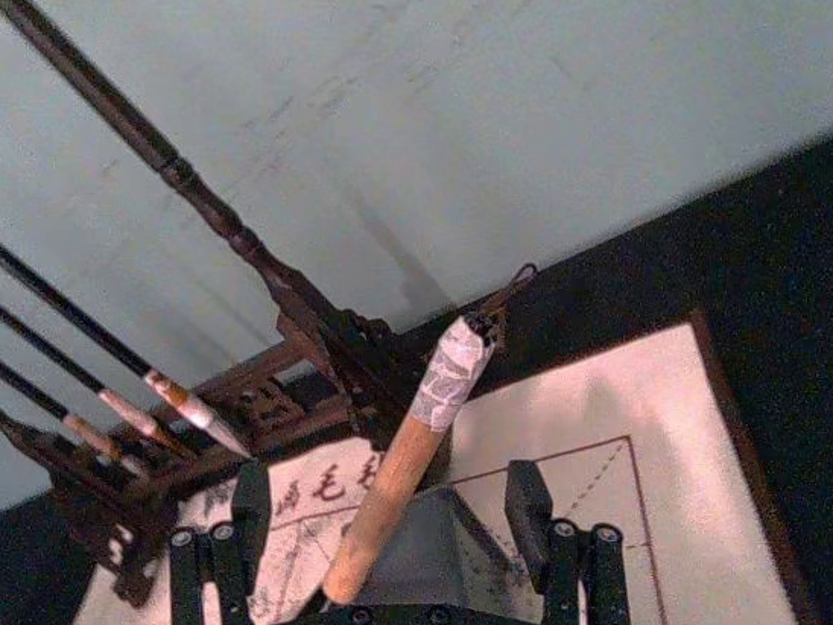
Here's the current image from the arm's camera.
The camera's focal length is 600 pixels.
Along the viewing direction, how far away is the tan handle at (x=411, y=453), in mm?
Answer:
I'd say 182 mm.
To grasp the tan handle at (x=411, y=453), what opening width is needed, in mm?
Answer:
Close to 13 mm.
